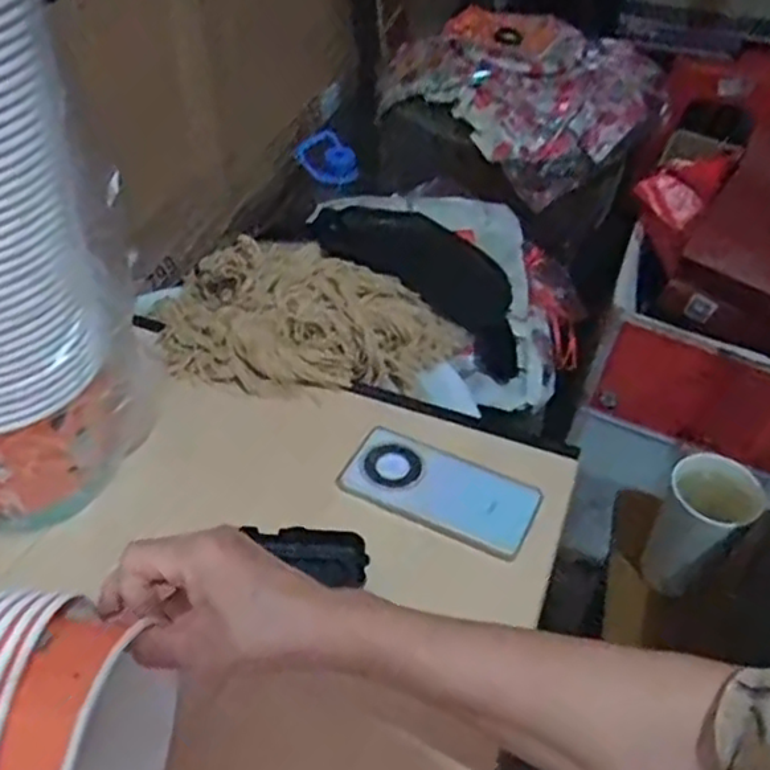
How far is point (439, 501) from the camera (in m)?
0.691
